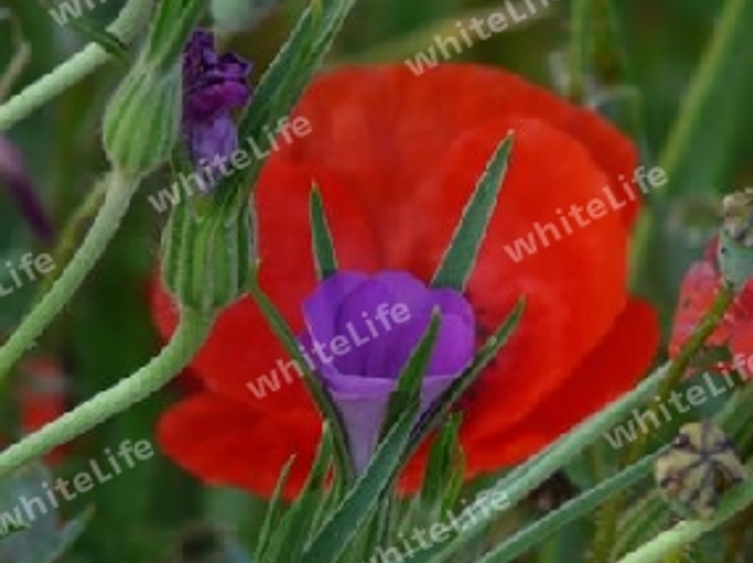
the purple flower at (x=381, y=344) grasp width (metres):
0.021
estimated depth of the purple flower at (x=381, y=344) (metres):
0.514
